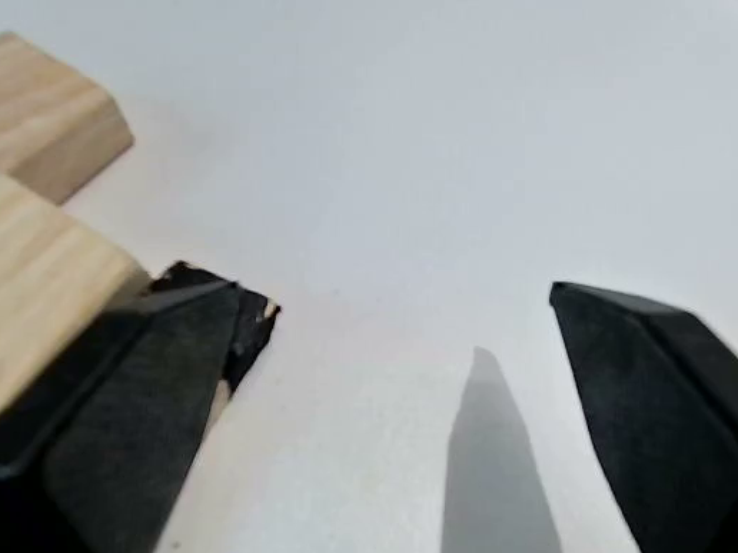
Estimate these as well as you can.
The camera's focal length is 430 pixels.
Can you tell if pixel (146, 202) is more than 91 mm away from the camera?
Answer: yes
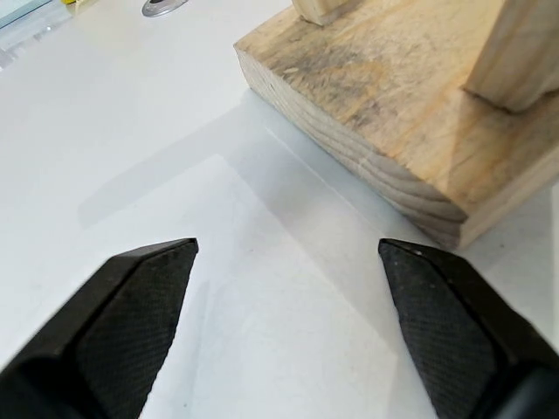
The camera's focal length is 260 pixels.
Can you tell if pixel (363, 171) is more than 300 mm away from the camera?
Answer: no
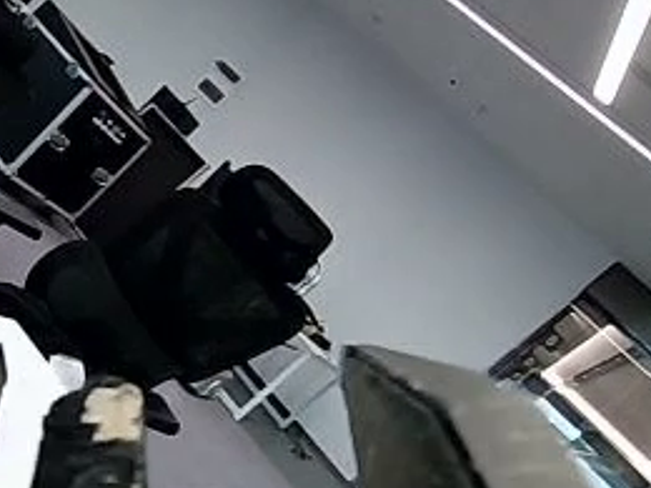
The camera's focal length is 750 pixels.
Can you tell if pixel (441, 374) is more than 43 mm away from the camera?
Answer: yes
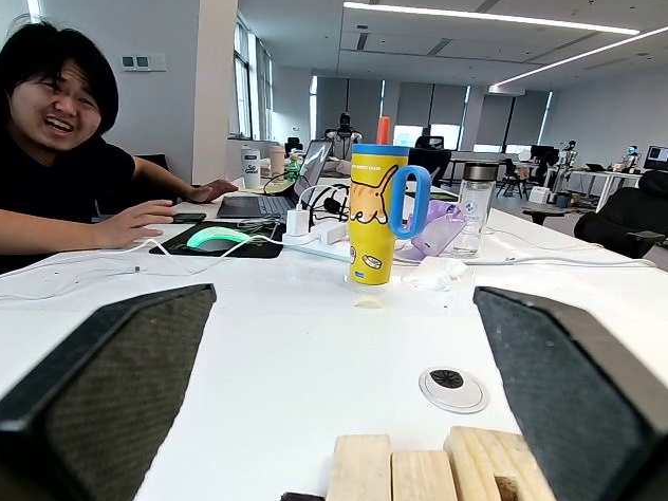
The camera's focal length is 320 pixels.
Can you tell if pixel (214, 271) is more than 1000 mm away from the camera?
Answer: no
